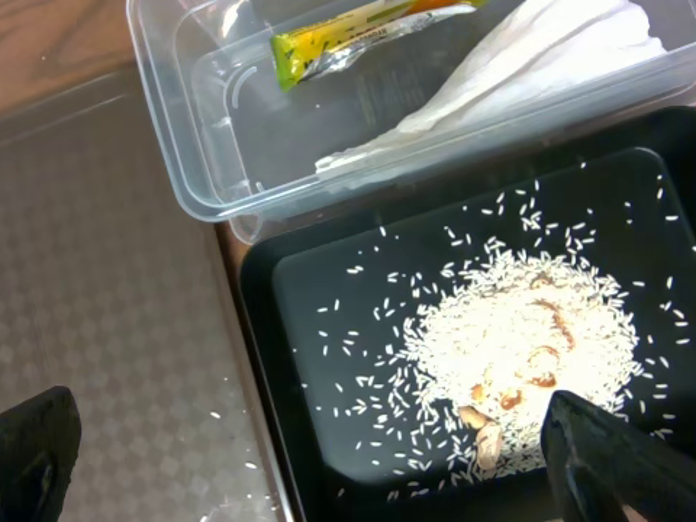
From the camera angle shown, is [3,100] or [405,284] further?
[3,100]

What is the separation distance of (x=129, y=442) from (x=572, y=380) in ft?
0.947

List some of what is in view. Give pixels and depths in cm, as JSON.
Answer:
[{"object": "green-yellow wrapper", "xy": [353, 34], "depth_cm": 28.3}, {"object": "white napkin", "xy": [527, 65], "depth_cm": 28.6}]

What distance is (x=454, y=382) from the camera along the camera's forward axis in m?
0.295

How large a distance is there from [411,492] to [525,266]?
0.156 meters

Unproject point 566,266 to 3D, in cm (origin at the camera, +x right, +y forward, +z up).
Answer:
(13.0, 29.4, -0.3)

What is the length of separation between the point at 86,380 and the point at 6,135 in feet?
0.643

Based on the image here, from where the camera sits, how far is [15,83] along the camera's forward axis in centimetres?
33.5

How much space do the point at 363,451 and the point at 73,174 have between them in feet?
0.923

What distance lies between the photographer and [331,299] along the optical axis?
30.6 centimetres

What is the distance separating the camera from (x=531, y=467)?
288mm

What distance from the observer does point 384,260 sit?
0.304m

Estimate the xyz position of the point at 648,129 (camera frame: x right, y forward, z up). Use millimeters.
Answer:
(168, 279, 74)

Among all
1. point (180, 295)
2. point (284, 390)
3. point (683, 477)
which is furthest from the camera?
point (180, 295)

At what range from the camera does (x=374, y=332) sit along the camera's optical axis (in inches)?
11.89

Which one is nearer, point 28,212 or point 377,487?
point 377,487

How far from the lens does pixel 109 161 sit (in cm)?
32.5

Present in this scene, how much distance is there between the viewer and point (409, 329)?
11.81 inches
